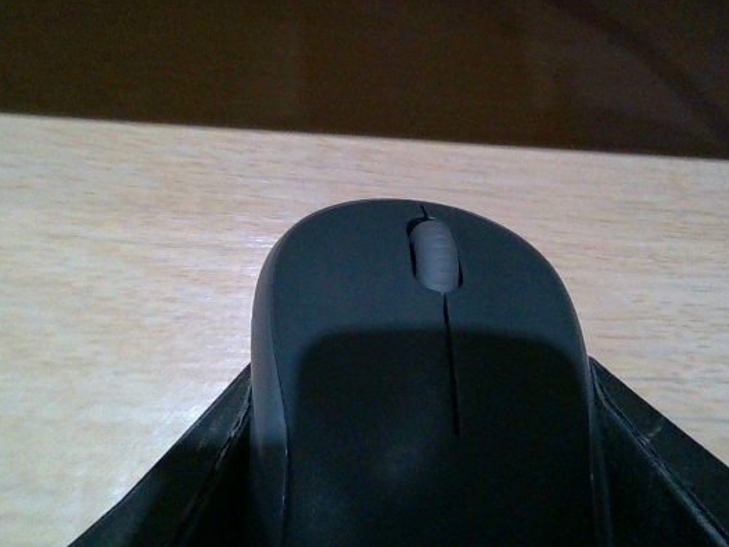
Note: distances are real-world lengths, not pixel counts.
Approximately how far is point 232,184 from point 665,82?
145 mm

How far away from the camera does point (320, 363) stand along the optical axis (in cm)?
8.2

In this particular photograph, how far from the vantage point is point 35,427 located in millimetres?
113

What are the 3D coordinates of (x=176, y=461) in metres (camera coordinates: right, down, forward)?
(-0.025, 0.025, 0.073)

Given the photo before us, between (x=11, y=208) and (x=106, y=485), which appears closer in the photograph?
(x=106, y=485)

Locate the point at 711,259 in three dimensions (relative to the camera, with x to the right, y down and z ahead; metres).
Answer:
(0.094, -0.004, 0.146)

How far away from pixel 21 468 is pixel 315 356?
7.1 cm

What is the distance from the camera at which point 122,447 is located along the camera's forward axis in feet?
0.369

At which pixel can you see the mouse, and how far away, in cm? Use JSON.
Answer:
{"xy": [413, 389], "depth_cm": 8.1}

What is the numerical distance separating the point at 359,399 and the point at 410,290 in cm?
2.1

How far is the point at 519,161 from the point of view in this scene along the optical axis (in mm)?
158

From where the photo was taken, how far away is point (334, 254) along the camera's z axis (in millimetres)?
97

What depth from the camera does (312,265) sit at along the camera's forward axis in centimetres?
9.5

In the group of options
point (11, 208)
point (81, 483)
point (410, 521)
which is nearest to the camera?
point (410, 521)

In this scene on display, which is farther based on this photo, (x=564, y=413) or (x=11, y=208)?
(x=11, y=208)

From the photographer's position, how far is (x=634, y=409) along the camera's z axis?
8.4cm

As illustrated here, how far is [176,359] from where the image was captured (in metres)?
0.122

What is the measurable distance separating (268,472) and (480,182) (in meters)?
0.104
